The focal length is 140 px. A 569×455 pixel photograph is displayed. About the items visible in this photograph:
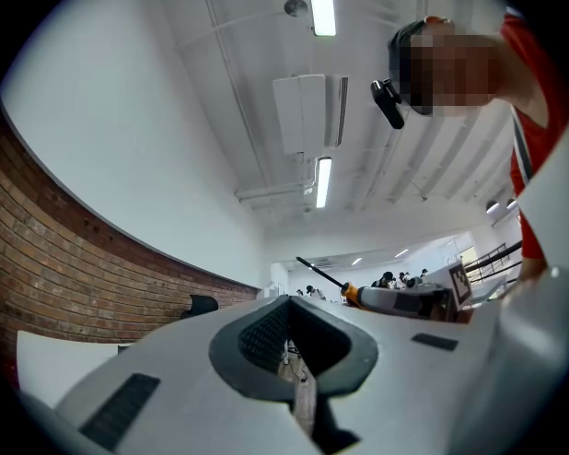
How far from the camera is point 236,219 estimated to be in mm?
2349

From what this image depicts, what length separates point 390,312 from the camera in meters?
0.115

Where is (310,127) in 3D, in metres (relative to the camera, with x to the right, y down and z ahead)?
(0.304, -1.184, 1.424)

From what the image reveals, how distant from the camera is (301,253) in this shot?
3.751 meters

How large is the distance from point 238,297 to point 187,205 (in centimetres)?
191.0

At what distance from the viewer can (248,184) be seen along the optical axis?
8.913 feet

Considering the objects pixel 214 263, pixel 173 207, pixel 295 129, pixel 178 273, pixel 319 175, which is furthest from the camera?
pixel 319 175

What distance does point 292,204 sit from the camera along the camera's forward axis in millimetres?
3257

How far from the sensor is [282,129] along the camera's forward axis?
144.3 cm

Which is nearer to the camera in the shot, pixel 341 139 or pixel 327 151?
pixel 341 139

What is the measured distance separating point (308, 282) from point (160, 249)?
471.2 cm

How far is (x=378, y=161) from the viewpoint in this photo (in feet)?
8.017

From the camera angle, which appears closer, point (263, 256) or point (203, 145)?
point (203, 145)

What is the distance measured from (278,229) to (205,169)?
2.831 meters

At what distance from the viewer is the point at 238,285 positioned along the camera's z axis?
2.446 m

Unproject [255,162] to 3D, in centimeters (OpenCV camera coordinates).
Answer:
(-50.8, -113.1, 227.4)

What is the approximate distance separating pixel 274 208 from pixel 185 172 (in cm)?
233.9

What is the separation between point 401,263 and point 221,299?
234.43 inches

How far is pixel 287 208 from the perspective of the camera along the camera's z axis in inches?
137.31

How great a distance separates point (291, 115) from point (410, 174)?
344.3cm

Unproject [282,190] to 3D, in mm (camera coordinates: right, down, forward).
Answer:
(-41, -647, 2362)

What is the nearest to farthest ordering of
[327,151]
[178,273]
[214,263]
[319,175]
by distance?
[178,273]
[214,263]
[319,175]
[327,151]

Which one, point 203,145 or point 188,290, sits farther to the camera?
point 203,145
